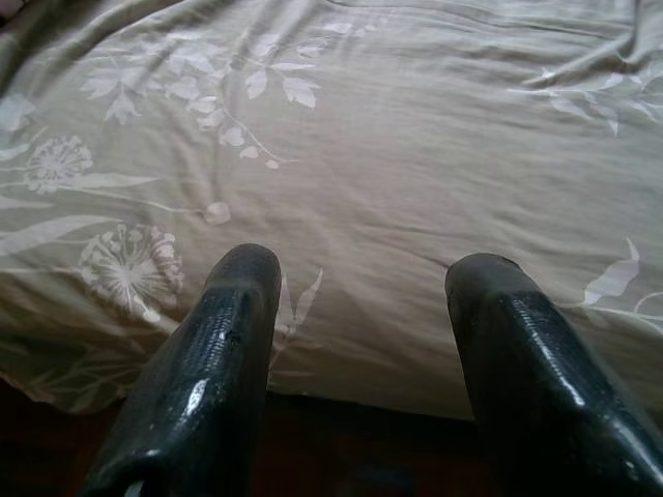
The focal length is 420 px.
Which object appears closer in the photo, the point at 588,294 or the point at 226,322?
the point at 226,322

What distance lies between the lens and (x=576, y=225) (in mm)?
341

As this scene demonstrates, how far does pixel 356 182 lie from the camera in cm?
35.6

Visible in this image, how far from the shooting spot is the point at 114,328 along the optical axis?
1.076 ft

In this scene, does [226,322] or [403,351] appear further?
[403,351]

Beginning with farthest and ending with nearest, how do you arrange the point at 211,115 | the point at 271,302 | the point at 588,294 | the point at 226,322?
the point at 211,115 > the point at 588,294 > the point at 271,302 > the point at 226,322

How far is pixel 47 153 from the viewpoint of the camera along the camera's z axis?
0.36 meters

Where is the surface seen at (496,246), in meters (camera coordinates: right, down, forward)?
(0.130, -0.001, 0.333)

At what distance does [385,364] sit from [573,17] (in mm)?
429

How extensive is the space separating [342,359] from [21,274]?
0.26 m

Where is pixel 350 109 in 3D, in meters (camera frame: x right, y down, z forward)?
(0.016, -0.129, 0.390)

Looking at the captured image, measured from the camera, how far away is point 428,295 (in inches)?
12.58

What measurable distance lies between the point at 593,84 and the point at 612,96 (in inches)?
0.87

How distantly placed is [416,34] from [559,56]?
149mm

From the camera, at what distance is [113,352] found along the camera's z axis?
360 millimetres

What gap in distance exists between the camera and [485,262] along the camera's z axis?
93 mm

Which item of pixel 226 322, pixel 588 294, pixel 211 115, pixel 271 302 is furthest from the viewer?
pixel 211 115

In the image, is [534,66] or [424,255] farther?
[534,66]

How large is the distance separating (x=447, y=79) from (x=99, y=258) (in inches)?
13.83

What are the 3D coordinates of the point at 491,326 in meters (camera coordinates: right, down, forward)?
(0.029, 0.014, 0.076)

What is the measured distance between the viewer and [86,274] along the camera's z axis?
32.4 cm

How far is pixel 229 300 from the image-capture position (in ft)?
0.23

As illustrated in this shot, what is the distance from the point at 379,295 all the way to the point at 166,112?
25.5 cm
